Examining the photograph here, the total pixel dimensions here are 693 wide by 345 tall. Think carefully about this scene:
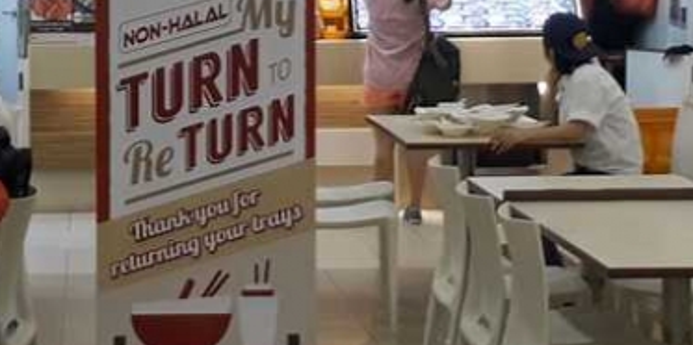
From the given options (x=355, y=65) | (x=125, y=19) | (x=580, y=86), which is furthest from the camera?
(x=355, y=65)

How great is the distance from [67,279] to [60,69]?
1.60 m

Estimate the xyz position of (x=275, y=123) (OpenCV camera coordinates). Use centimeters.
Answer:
(-17, -12, 376)

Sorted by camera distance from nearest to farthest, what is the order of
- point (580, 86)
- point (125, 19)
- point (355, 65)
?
point (125, 19), point (580, 86), point (355, 65)

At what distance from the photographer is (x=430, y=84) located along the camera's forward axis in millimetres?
8312

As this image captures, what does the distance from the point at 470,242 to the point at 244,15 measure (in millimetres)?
1159

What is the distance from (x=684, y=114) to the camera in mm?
6663

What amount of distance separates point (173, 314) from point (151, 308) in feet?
0.18

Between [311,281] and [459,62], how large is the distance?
4.95 m

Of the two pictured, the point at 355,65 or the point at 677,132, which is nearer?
the point at 677,132

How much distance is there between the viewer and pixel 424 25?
27.5 ft

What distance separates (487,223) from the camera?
423 cm

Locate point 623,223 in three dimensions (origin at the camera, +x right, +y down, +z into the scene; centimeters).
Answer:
(77, 14, 455)

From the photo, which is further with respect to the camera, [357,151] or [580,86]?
[357,151]

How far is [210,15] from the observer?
12.1 ft

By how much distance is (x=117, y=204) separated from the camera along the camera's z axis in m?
3.75

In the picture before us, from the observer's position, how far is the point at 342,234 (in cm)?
832

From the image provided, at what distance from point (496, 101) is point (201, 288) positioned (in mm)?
5457

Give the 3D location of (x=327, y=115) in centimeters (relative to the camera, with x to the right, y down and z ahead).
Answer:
(-10, -32, 892)

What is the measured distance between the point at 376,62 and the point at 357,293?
182 cm

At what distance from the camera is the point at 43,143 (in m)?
8.60

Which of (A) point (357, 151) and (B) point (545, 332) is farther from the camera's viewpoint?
(A) point (357, 151)

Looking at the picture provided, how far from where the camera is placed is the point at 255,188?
3785mm
